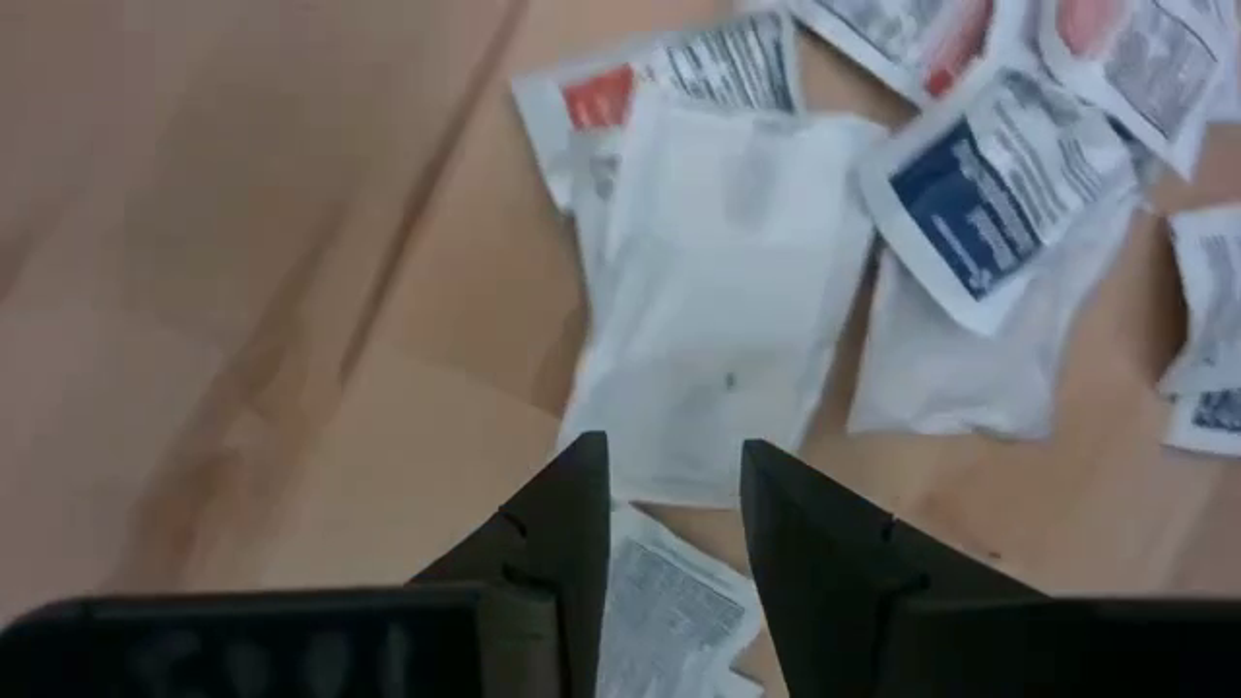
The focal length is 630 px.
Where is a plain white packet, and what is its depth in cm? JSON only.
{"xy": [739, 233], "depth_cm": 12.6}
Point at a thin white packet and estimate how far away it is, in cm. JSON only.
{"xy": [1205, 371], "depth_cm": 17.3}
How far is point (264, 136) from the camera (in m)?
0.112
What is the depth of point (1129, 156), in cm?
14.0
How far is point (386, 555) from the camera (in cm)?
13.4
